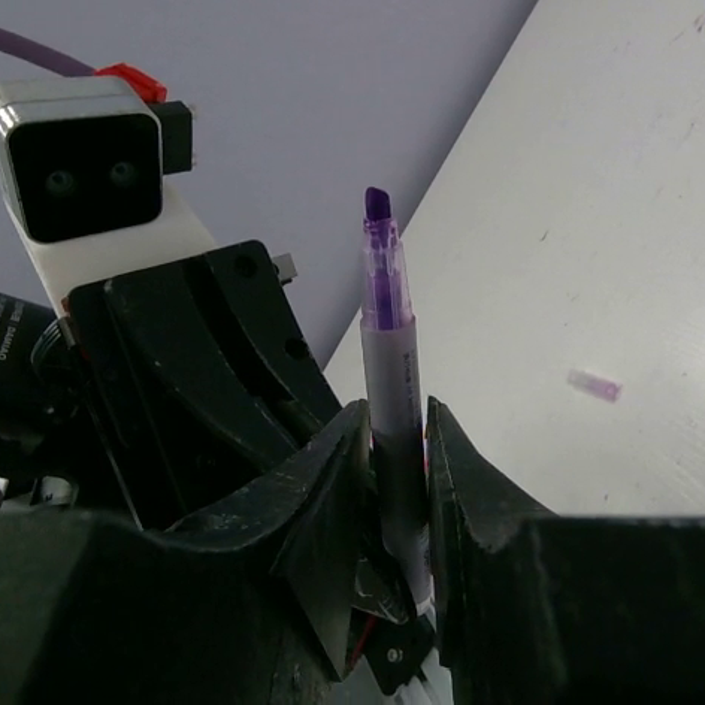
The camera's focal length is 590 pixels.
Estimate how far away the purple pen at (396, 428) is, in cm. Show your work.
Real span ≈ 9.4 cm
Opposite edges: (375, 188), (412, 594)
Span in the image = sqrt((412 - 375)^2 + (594 - 188)^2) = 408 px
Depth = focal length * real span / span in the image = 590 * 9.4 / 408 = 13.6 cm
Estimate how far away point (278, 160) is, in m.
0.643
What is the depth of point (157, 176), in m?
0.188
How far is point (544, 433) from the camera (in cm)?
46.1
